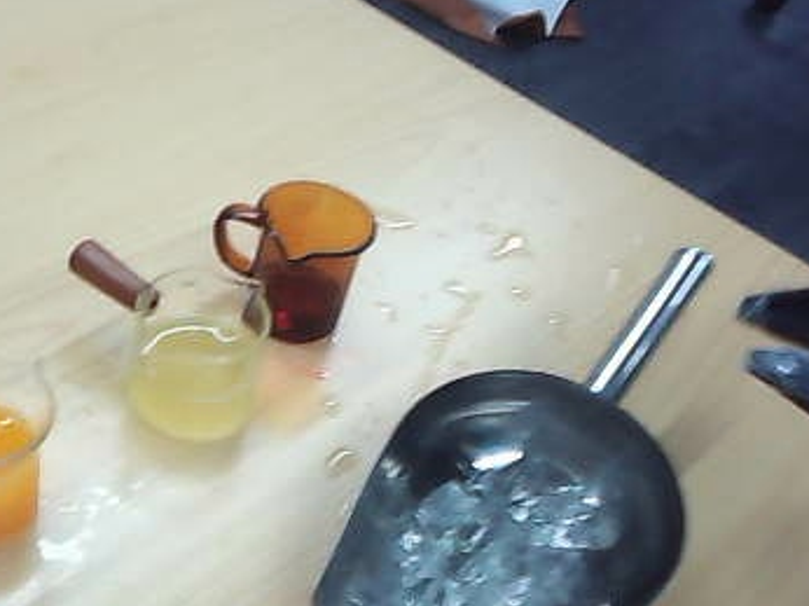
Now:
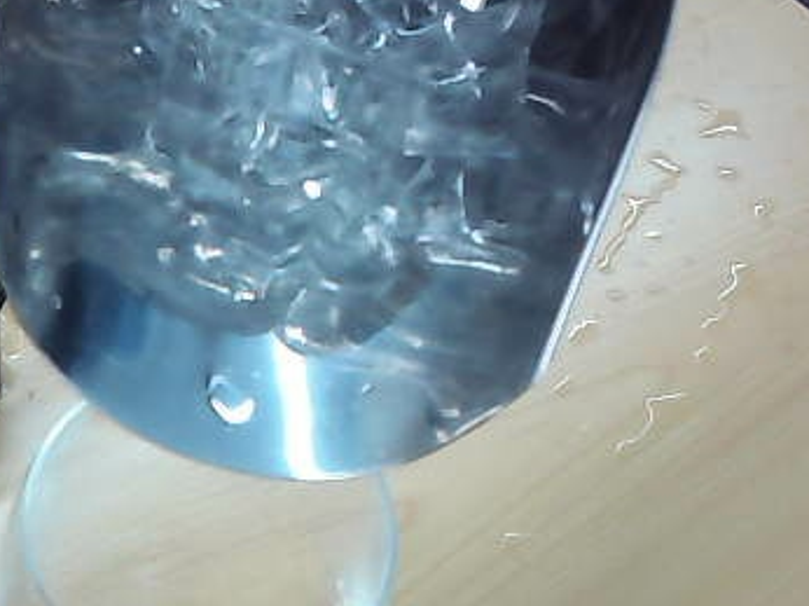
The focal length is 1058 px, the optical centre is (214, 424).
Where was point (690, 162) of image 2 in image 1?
[484, 286]
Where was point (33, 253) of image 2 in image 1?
moved
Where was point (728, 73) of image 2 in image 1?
[506, 195]
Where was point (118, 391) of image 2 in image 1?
moved
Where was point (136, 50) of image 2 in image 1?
moved
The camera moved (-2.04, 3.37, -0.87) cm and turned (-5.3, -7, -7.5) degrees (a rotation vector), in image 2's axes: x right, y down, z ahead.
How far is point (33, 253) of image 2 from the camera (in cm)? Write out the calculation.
Match in image 1: it moved, so can't triangulate
Depth by eye ≈ 15.5 cm
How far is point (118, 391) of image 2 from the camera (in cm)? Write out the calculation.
Match in image 1: it moved, so can't triangulate
Depth by eye ≈ 15.9 cm
